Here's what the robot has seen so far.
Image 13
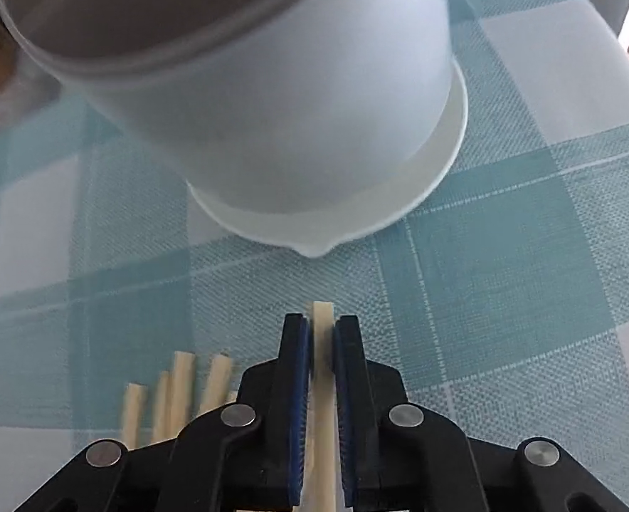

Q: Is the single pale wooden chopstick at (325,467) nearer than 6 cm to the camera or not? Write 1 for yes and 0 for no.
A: 0
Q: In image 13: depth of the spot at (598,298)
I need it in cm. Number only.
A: 12.1
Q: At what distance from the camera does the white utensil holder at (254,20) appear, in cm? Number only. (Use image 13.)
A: 6.7
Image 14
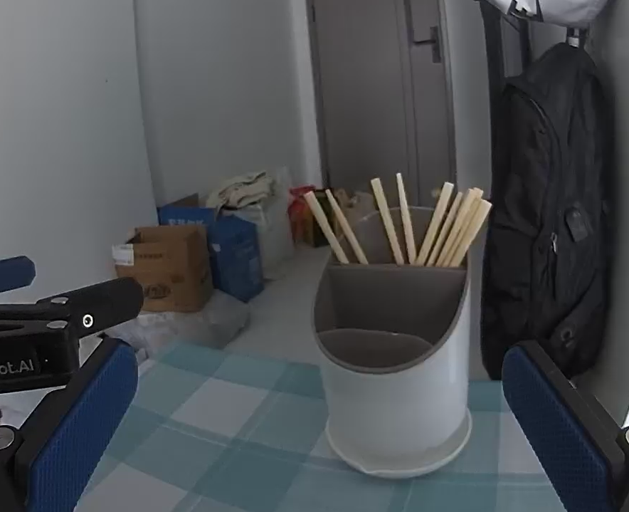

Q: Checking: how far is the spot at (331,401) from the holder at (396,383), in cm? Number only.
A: 6.1
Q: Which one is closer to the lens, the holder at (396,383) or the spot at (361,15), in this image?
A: holder at (396,383)
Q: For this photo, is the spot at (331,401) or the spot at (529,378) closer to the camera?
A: spot at (529,378)
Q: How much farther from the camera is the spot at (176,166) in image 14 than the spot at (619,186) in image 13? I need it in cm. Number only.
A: 146.2
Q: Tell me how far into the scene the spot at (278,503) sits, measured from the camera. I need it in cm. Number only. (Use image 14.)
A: 27.8
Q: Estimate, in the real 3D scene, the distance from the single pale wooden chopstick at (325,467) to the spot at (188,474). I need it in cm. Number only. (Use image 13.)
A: 6.6
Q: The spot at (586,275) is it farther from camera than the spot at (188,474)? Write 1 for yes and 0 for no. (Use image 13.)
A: 1
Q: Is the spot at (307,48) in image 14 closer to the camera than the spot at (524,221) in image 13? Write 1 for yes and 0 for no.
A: 0
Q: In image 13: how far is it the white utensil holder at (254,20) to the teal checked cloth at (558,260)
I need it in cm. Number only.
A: 11.8
